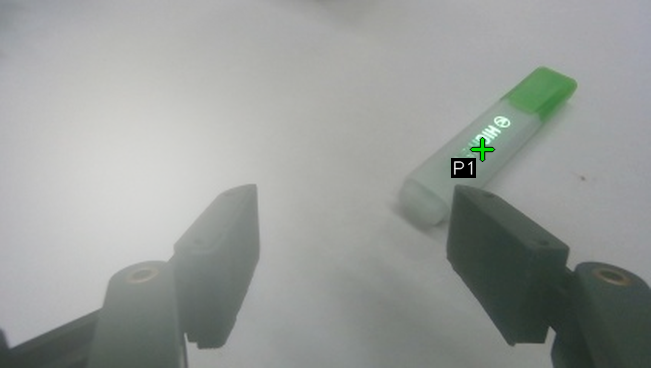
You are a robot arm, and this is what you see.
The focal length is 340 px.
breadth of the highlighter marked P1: 2.6 cm.
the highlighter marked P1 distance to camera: 15.9 cm.
